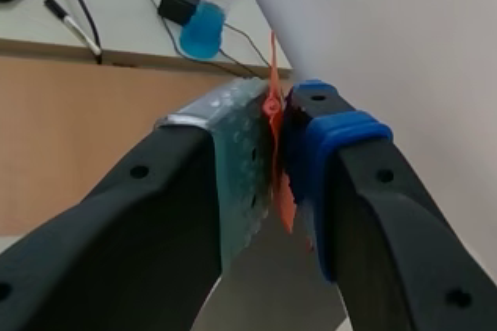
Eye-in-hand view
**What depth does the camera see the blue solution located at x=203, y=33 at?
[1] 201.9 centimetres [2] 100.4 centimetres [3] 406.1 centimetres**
[2]

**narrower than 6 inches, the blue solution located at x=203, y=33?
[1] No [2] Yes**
[2]

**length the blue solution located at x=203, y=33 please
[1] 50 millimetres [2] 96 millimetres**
[2]

